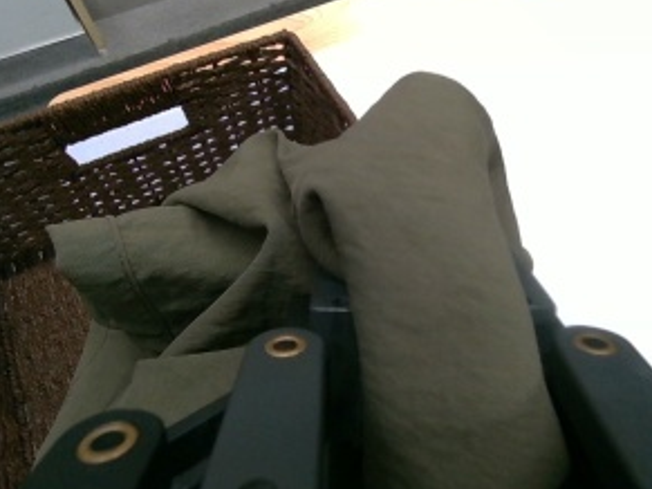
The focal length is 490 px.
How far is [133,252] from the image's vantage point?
0.490ft

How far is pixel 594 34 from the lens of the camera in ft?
1.623

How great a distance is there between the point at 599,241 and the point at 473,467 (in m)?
0.367

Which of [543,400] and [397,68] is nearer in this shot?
[543,400]

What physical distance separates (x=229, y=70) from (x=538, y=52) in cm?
33.2

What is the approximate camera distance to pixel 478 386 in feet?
0.221

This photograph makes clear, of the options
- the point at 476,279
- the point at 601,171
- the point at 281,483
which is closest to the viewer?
the point at 281,483

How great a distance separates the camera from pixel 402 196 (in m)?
0.082

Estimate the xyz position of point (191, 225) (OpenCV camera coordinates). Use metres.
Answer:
(-0.041, -0.006, 0.154)

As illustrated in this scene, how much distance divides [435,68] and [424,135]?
1.401ft

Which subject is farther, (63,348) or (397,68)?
(397,68)

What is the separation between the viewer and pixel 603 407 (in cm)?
5.9

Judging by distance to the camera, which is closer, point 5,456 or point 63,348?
point 5,456

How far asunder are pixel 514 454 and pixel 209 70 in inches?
12.40

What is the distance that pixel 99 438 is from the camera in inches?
2.51

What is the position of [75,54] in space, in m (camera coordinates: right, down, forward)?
(-0.705, -0.535, 1.409)

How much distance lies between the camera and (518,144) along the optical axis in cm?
42.5

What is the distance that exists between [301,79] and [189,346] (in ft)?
0.806

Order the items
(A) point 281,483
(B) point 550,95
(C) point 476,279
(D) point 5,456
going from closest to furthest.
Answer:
1. (A) point 281,483
2. (C) point 476,279
3. (D) point 5,456
4. (B) point 550,95

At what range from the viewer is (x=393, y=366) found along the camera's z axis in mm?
72

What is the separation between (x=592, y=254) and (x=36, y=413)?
406 mm

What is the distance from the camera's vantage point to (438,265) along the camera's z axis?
0.249 feet

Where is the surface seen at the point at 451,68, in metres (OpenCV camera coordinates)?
(0.126, -0.176, 0.477)
